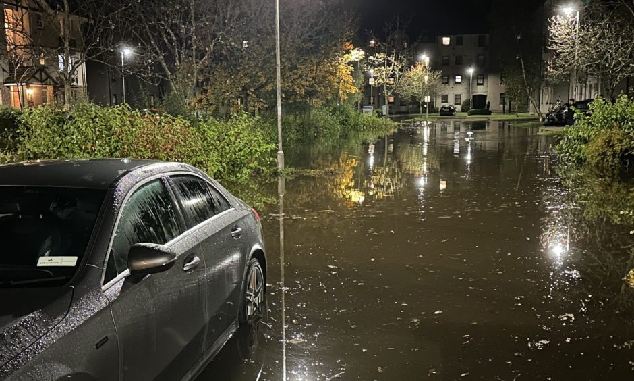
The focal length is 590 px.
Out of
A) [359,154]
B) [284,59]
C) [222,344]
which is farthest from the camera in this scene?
[284,59]

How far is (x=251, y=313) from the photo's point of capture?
17.6ft

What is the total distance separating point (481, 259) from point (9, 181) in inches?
231

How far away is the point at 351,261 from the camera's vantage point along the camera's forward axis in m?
7.80

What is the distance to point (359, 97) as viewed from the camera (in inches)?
1850

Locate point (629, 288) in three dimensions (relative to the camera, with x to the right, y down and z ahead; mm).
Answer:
(3487, 1087, 6621)

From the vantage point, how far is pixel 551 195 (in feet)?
42.0

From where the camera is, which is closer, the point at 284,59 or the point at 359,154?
the point at 359,154

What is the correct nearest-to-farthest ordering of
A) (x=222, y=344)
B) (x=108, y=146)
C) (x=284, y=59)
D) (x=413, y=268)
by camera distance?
(x=222, y=344) → (x=413, y=268) → (x=108, y=146) → (x=284, y=59)

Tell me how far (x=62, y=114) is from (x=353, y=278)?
969 cm

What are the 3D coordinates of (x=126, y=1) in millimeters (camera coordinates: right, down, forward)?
(-8291, -8203, 25828)

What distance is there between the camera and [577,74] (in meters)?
36.2

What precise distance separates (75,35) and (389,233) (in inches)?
1640

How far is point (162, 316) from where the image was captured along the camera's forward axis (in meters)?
3.57

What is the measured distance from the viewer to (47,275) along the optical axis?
3.16 meters

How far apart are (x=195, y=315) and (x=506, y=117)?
6817 cm

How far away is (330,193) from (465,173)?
5044 millimetres

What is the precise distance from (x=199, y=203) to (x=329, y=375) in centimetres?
168

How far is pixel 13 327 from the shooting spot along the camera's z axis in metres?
2.59

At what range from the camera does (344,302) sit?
622cm

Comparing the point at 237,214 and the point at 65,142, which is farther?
the point at 65,142

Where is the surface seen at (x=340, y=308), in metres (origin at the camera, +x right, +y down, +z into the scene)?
(0.24, 1.20, 6.06)
